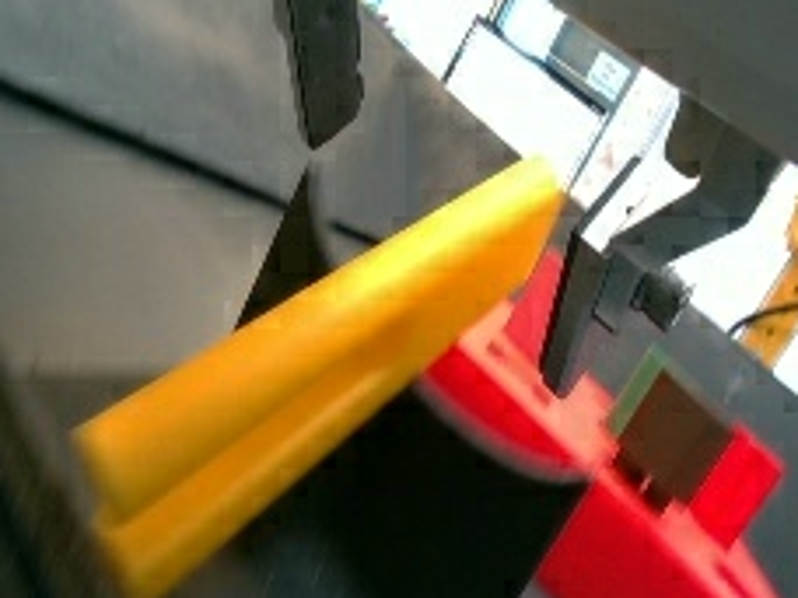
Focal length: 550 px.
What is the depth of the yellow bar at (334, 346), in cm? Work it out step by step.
Physical size ~ 13.8 cm
Edges: (98, 488), (557, 213)
Apparent size = sqrt((557 - 98)**2 + (488 - 213)**2) = 535 px
Depth = focal length * physical size / apparent size = 550 * 13.8 / 535 = 14.2 cm
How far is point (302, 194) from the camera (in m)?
0.189
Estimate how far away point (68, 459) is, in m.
0.135
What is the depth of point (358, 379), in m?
0.135
